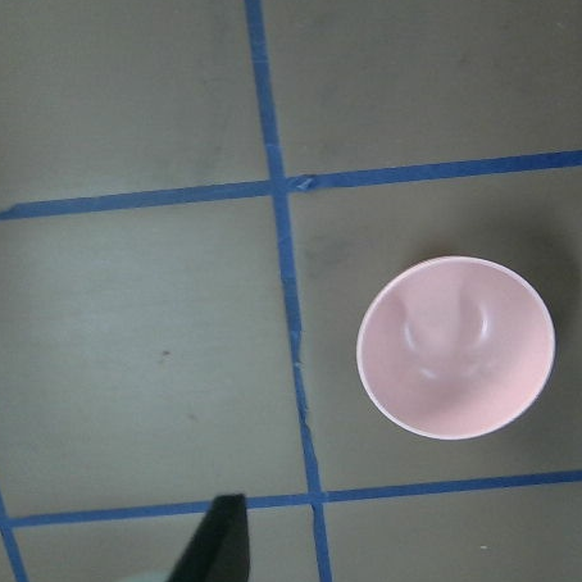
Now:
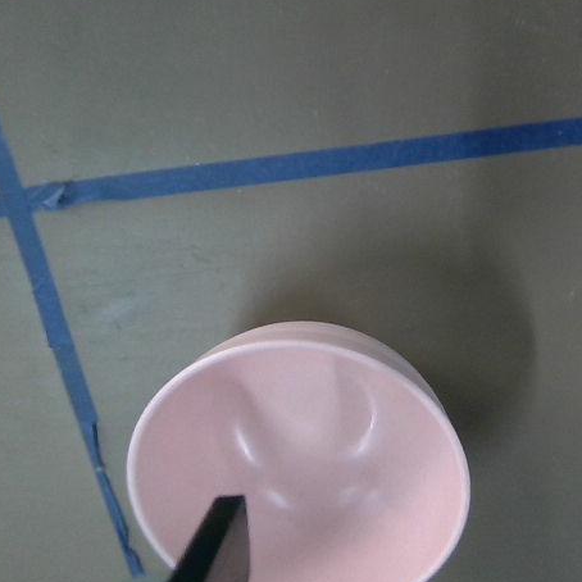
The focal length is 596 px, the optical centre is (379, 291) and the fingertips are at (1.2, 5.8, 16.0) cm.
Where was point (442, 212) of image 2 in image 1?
[531, 199]
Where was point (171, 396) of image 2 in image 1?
[384, 296]
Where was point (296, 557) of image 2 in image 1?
[440, 407]
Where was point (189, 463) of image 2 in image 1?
[379, 345]
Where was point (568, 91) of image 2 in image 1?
out of view
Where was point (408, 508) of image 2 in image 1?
[503, 377]
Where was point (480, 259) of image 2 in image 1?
[550, 228]
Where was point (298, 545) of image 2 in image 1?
[440, 400]
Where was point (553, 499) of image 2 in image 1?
out of view
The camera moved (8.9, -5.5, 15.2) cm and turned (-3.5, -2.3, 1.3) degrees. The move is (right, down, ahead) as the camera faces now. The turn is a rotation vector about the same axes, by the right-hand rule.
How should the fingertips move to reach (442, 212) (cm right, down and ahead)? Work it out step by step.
Same point in image 1: (531, 199)
Lens distortion: small
Without the rotation = (531, 199) rotated by (3.5, 2.3, -1.3) degrees = (556, 156)
Disparity in x = 556 - 442 = 114 px
Pixels from centre = 556 - 379 = 177 px
Depth = (focal length · move right - pixels from centre · move ahead) / disparity = (596 · 8.9 - 177 · 15.2) / 114 = (5304.4 - 2690.4) / 114 = 2614 / 114 = 22.9 cm
Right of the camera = (x - centre x) · depth / focal length = (442 - 379) · 22.9 / 596 = 2.4 cm
Down from the camera = (y - centre y) · depth / focal length = (212 - 291) · 22.9 / 596 = -3.0 cm
Offset = (right, down, depth) - fingertips = (2.4, -3.0, 22.9) - (1.2, 5.8, 16.0) = (1.2, -8.8, 6.9) cm
If I closed now, would that point be between the fingertips? no
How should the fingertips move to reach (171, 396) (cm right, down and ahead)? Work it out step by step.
Same point in image 1: (384, 296)
Lens distortion: small
Without the rotation = (384, 296) rotated by (3.5, 2.3, -1.3) degrees = (408, 259)
Disparity in x = 408 - 171 = 237 px
Pixels from centre = 408 - 379 = 29 px
Depth = (focal length · move right - pixels from centre · move ahead) / disparity = (596 · 8.9 - 29 · 15.2) / 237 = (5304.4 - 440.8) / 237 = 4863.6 / 237 = 20.5 cm
Right of the camera = (x - centre x) · depth / focal length = (171 - 379) · 20.5 / 596 = -7.2 cm
Down from the camera = (y - centre y) · depth / focal length = (396 - 291) · 20.5 / 596 = 3.6 cm
Offset = (right, down, depth) - fingertips = (-7.2, 3.6, 20.5) - (1.2, 5.8, 16.0) = (-8.4, -2.2, 4.5) cm
If I closed now, would that point be between the fingertips? no
